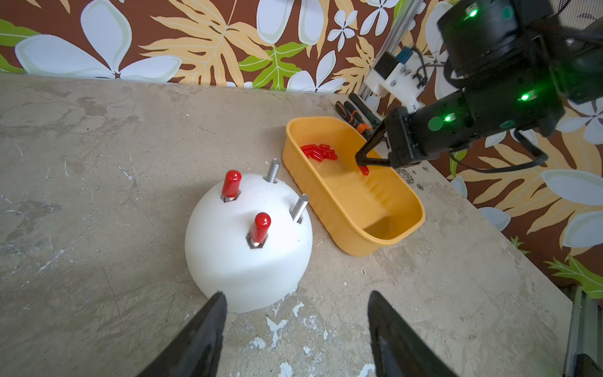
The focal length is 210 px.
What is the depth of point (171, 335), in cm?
19.0
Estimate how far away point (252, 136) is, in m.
0.40
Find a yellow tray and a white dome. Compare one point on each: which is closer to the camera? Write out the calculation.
Yellow tray: at (355, 241), depth ~ 27.6 cm
White dome: at (228, 261), depth ~ 14.9 cm
Compare the depths: 14.9 < 27.6
Closer to the camera: white dome
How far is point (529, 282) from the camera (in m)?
0.42
